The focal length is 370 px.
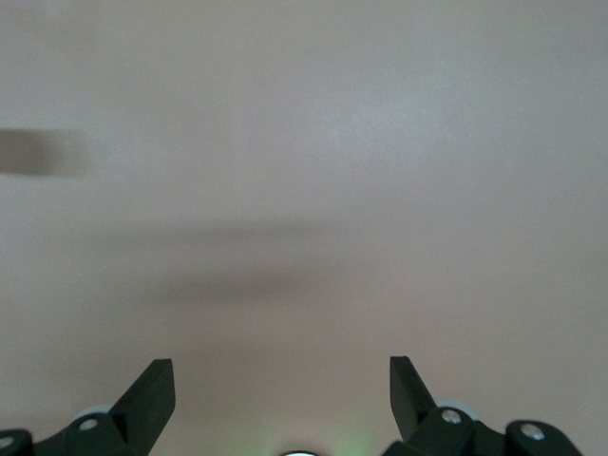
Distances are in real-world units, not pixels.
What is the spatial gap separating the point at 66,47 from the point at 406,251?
2.134 feet

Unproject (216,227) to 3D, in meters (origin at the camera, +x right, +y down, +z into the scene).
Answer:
(-0.154, -0.003, 0.632)

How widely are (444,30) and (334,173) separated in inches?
10.80

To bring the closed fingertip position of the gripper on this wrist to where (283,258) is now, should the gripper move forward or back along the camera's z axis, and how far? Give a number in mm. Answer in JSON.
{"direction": "forward", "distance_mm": 473}

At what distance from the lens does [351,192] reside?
0.612 metres

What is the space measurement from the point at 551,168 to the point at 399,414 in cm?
60.9

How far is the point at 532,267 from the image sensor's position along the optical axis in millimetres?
620

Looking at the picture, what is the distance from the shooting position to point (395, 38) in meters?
0.567

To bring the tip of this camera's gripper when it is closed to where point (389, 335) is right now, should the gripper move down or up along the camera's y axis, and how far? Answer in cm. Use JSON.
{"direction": "down", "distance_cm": 12.9}

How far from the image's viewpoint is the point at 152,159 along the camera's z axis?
0.616 m

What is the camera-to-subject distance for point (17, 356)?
69.0 centimetres

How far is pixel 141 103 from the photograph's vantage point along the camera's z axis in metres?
0.601

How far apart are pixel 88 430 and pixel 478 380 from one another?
707 mm

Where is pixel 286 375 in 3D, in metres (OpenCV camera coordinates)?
(-0.036, 0.269, 0.674)

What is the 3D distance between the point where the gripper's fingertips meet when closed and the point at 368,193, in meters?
0.477

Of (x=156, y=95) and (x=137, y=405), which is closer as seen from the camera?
(x=137, y=405)

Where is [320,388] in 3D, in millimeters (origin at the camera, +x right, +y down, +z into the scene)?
(27, 293, 676)

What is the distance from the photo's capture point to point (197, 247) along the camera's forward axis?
640 mm

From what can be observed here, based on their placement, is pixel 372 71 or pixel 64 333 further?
pixel 64 333

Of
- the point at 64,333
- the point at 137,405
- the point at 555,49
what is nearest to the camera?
the point at 137,405

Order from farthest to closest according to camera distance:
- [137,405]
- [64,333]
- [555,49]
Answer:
1. [64,333]
2. [555,49]
3. [137,405]

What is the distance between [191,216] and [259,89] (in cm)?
23.9

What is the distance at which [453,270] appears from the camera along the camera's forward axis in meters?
0.627

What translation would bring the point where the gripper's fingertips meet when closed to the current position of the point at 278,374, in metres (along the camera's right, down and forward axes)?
(-0.039, 0.208, 0.511)

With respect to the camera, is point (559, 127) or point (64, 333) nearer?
point (559, 127)

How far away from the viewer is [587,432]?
2.192ft

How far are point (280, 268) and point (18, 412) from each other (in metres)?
0.597
